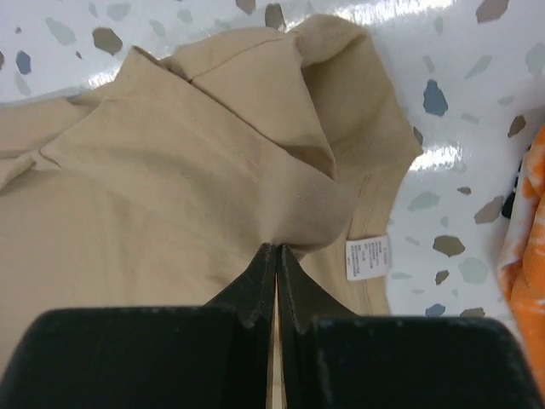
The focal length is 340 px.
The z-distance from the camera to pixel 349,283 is 0.253 m.
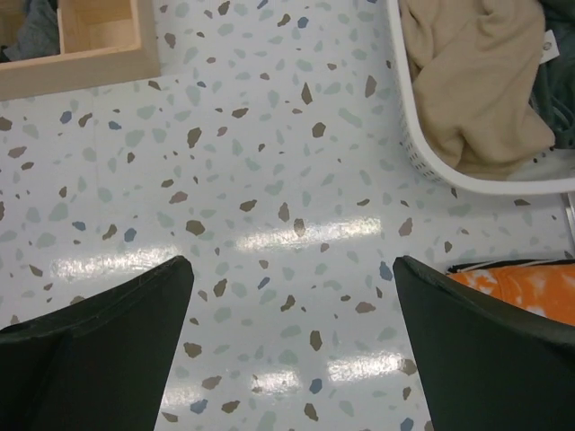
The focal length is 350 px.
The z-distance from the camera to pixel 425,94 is 0.325 m.
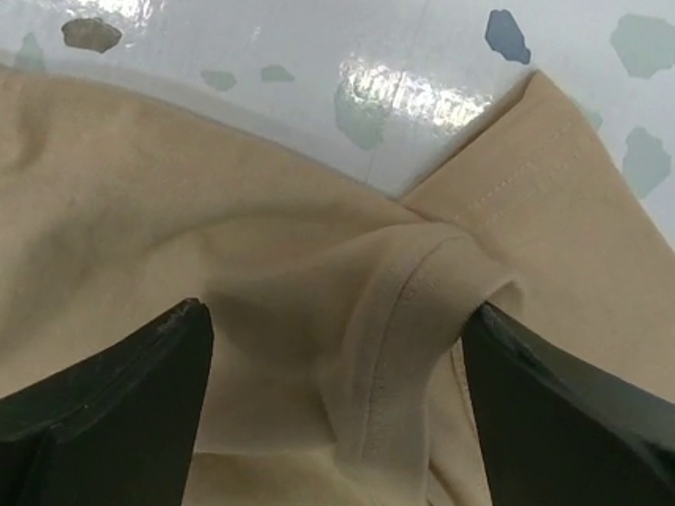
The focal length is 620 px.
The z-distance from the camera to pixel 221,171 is 0.151 m.
